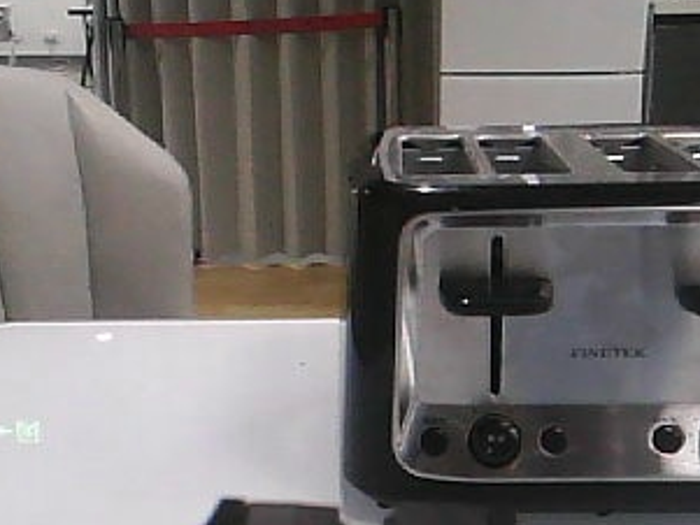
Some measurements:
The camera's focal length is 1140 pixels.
Input: The spot at pixel column 505, row 289 — depth? A rough figure will do.
Output: 54 centimeters
Input: Can you estimate how far the spot at pixel column 175, row 391 is from the spot at pixel column 494, row 226? A rough figure will do.
Output: 32 centimeters
Input: Estimate depth: the spot at pixel column 559, row 414. A rough figure will do.
Output: 57 centimeters
Input: How far off is the spot at pixel column 175, row 391 from whoever took this picture? A rough figure will do.
Output: 78 centimeters
Input: So how far away from us is the spot at pixel column 624, row 252 in this picture? A rough figure will do.
Output: 55 centimeters
Input: Can you estimate how far the spot at pixel column 624, row 252 is from the spot at pixel column 508, row 145? A rough figure will do.
Output: 16 centimeters
Input: The spot at pixel column 659, row 440 is less than 40 centimeters from camera, true? Return a boolean.
Output: False
Input: Say which is nearer to the lens: the spot at pixel column 508, row 145 or the spot at pixel column 494, row 226.
Output: The spot at pixel column 494, row 226
